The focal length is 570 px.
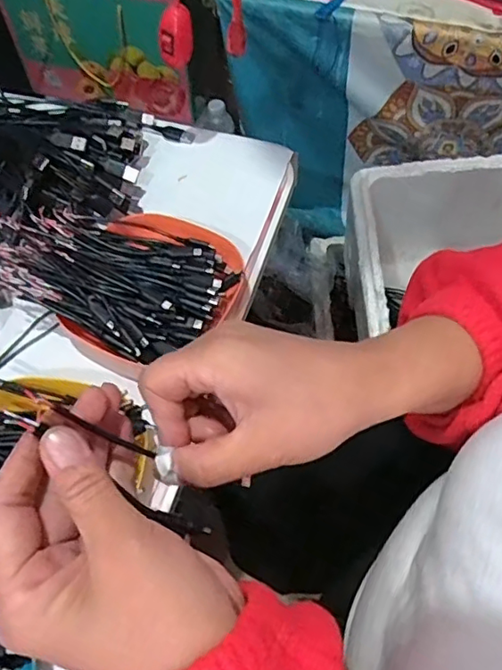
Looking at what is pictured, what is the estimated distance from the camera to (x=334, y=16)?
26.49 inches

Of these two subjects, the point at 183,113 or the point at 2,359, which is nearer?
the point at 2,359

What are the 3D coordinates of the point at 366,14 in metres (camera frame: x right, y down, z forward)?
(0.142, -0.395, 0.668)

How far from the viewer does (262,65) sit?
75.7cm

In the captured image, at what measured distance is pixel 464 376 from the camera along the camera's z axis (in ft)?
0.99

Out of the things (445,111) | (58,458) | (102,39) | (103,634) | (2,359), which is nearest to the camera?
(103,634)

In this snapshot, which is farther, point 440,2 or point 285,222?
point 285,222

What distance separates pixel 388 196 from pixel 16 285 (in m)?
0.51

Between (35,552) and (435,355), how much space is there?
0.21 m

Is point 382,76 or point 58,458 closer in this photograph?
point 58,458

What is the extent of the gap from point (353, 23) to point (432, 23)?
96 millimetres

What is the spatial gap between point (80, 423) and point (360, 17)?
2.062ft

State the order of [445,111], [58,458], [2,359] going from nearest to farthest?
[58,458] → [2,359] → [445,111]

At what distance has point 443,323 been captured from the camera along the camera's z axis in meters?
0.32

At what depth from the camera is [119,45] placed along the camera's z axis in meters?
0.90

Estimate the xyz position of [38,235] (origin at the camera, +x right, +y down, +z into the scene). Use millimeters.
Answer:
(-170, -80, 462)

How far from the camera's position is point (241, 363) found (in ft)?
0.87

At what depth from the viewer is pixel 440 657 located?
0.24 metres

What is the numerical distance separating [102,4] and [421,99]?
50.0cm

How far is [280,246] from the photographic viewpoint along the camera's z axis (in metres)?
0.87

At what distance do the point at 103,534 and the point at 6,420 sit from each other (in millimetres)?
216

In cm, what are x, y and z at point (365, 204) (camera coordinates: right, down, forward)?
(14.4, -16.4, 69.9)

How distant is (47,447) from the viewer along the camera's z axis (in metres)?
0.25
